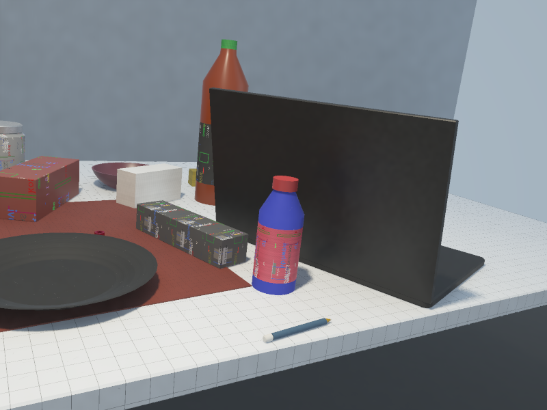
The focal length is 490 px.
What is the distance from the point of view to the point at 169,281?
581 mm

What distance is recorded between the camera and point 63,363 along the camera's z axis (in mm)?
405

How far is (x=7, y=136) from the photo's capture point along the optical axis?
865 millimetres

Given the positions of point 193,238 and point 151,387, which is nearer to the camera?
point 151,387

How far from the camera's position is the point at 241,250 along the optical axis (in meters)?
0.659

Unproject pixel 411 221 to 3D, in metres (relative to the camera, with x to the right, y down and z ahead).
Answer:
(0.161, 0.019, 0.565)

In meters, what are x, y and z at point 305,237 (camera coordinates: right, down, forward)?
(0.044, 0.045, 0.676)

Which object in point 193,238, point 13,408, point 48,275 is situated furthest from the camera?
point 193,238

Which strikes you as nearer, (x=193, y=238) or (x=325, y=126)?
(x=325, y=126)

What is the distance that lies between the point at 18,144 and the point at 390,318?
2.372 ft

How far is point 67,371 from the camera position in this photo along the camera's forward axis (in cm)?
39.6

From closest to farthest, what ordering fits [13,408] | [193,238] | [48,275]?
[13,408]
[48,275]
[193,238]

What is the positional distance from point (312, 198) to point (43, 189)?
41.9cm

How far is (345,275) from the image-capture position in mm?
651

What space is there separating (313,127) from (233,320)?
25.8 centimetres

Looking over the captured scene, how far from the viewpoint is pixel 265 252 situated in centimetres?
57.2

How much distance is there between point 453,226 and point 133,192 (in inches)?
24.90

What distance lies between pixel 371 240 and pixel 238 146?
236mm

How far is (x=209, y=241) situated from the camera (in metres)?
0.643

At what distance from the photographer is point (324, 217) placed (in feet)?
2.114

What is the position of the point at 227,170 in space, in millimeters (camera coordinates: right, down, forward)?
(-70, -52, 734)

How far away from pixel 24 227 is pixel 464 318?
62.0 cm

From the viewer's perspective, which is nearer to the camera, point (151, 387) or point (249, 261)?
point (151, 387)
